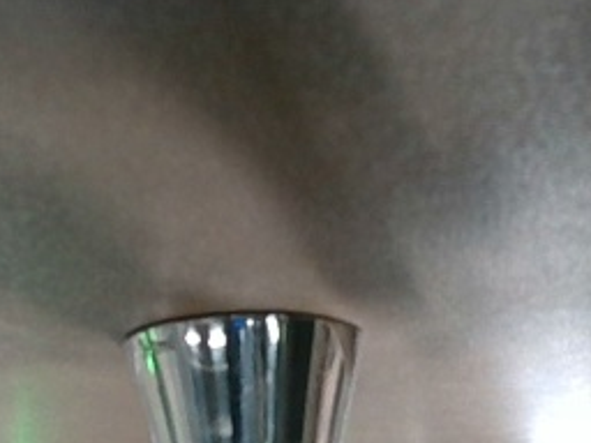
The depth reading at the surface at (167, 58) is 0.07 metres.
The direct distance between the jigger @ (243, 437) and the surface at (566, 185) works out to 0.07 metres.
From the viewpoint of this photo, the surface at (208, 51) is 0.07 metres away.
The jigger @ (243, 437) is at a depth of 0.14 metres.
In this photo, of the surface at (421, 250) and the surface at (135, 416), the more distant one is the surface at (135, 416).
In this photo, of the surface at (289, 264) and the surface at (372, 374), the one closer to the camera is the surface at (289, 264).
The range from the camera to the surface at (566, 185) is 0.09 metres.
